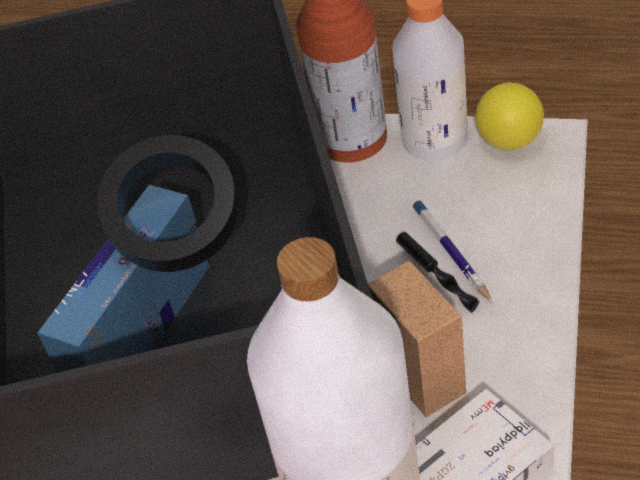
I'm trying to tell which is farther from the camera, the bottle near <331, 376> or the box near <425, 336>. box
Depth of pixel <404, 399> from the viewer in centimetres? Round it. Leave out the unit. 66
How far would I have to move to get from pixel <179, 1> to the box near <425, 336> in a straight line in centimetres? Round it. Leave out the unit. 39
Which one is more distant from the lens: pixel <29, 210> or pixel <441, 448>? pixel <29, 210>
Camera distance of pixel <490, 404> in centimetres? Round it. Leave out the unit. 86
